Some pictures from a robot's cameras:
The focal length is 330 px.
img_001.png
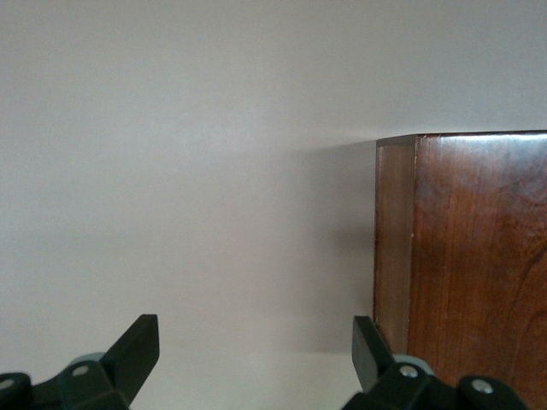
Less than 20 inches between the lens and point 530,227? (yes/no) yes
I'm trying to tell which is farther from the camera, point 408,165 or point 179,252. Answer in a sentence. Of point 408,165 and point 179,252, the one sitting further away is point 179,252.
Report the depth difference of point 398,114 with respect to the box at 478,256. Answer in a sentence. The distance from the camera to point 398,114 exceeds that to the box at 478,256 by 7.1 inches.
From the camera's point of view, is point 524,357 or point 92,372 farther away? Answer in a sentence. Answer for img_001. Between point 92,372 and point 524,357, the greater distance from the camera belongs to point 524,357.
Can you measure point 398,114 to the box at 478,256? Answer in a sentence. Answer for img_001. The box at 478,256 lies at a distance from point 398,114 of about 11.0 inches.
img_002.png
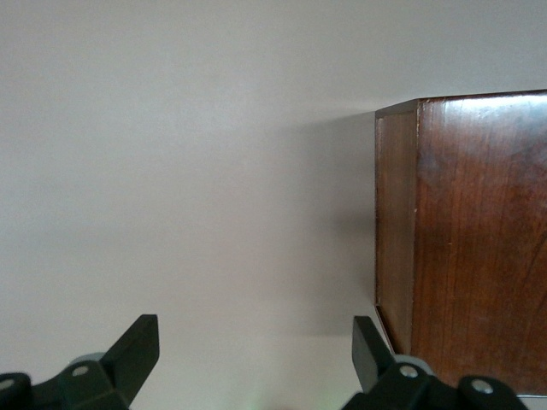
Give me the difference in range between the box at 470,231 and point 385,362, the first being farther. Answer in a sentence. The extra depth of the box at 470,231 over point 385,362 is 9.2 inches.
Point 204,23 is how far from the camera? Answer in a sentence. Measured from the camera, point 204,23 is 20.5 inches away.
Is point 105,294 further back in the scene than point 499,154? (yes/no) yes
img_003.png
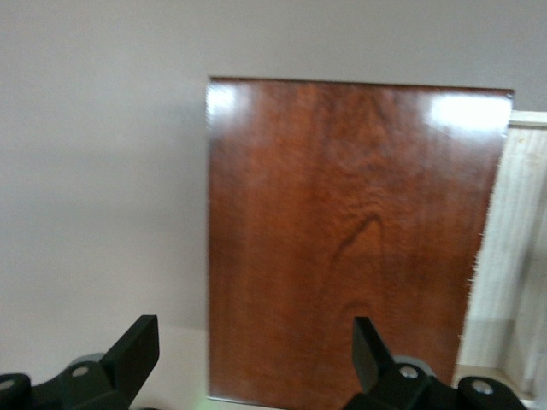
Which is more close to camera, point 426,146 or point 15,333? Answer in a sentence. Of point 426,146 and point 15,333, the one in front from the camera's view is point 426,146.
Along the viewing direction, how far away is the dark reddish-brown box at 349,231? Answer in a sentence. The camera is separated from the dark reddish-brown box at 349,231 by 12.2 inches.
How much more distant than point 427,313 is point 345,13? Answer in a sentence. Point 345,13 sits deeper in the scene than point 427,313, by 5.4 inches.
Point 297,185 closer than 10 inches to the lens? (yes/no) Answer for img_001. no
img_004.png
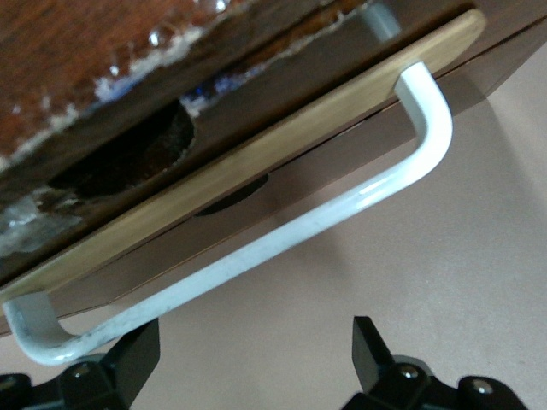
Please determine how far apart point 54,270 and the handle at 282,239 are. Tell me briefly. Straight-line distance, point 54,270 to the handle at 282,239: 3.3 inches.
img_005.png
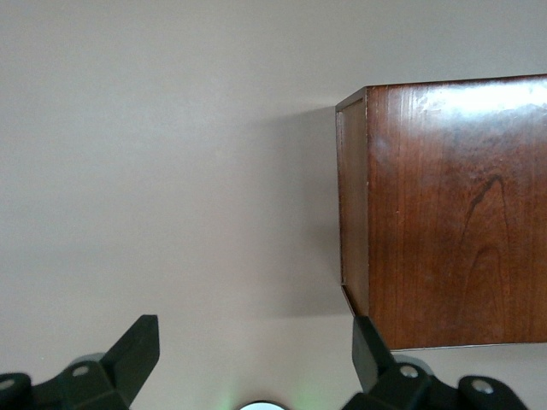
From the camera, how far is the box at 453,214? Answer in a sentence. The box at 453,214 appears at a camera distance of 16.0 inches.
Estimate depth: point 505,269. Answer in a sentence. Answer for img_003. In camera coordinates, point 505,269 has a depth of 15.3 inches.
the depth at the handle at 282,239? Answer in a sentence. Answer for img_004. The scene depth at the handle at 282,239 is 4.0 inches.
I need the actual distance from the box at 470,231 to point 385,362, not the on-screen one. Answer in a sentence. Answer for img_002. Measured point to point, the box at 470,231 and point 385,362 are 11.3 inches apart.
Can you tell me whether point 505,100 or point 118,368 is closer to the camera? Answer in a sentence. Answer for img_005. Comparing point 505,100 and point 118,368, the smaller distance from the camera belongs to point 118,368.
